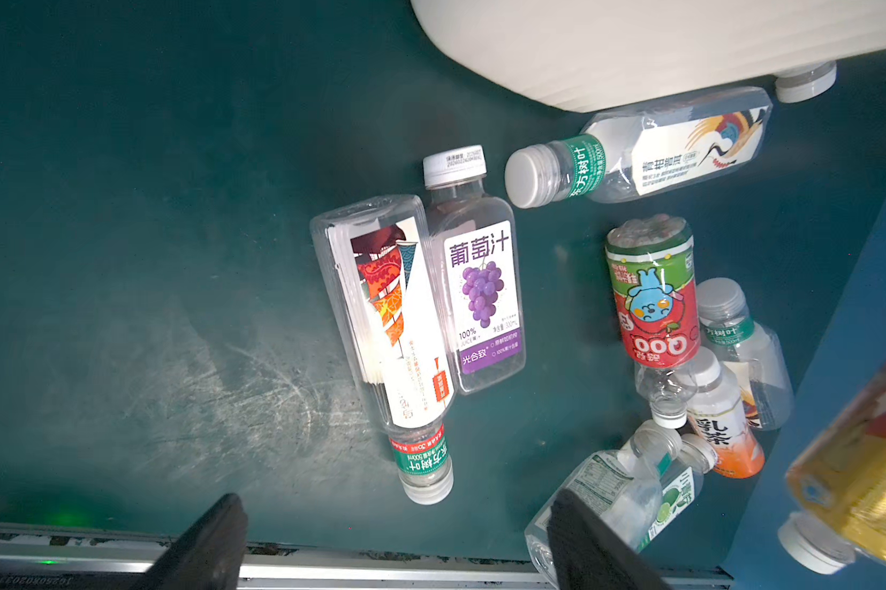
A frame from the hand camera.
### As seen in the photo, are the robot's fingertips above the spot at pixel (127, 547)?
Yes.

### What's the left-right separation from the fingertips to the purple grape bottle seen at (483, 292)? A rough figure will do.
Right: 6 cm.

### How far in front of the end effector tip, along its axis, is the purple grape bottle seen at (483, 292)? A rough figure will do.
Approx. 16 cm.

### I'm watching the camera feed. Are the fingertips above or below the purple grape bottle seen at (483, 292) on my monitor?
Below.

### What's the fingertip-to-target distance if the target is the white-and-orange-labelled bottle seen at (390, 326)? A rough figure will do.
Approx. 11 cm.

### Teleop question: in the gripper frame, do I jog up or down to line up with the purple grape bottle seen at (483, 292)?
Down.

